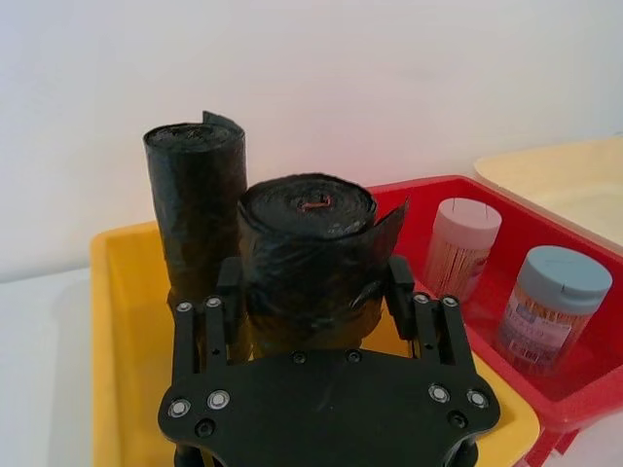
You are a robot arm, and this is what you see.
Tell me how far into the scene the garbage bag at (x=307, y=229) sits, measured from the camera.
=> 13.5 cm or so.
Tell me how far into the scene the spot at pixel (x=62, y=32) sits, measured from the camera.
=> 27.3 cm or so.
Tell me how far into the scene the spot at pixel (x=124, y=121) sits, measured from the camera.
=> 31.8 cm or so.
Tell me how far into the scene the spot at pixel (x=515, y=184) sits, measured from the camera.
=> 48.1 cm or so.
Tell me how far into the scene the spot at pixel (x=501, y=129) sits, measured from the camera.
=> 52.7 cm or so.
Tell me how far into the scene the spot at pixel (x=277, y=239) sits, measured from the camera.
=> 13.3 cm or so.
